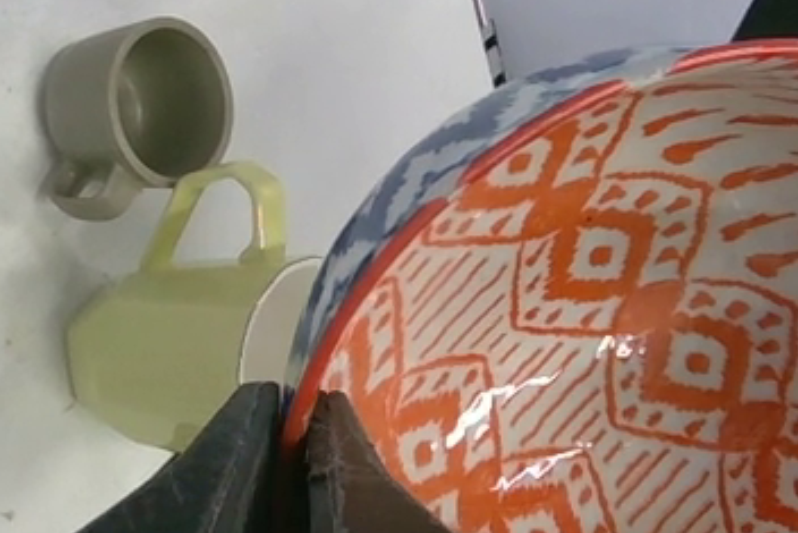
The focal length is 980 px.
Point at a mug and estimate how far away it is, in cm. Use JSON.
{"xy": [184, 332], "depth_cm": 35.3}
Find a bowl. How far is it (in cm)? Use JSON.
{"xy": [644, 348], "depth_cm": 18.8}
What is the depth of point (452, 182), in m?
0.117
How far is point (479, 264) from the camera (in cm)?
18.0
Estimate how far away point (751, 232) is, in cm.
17.4
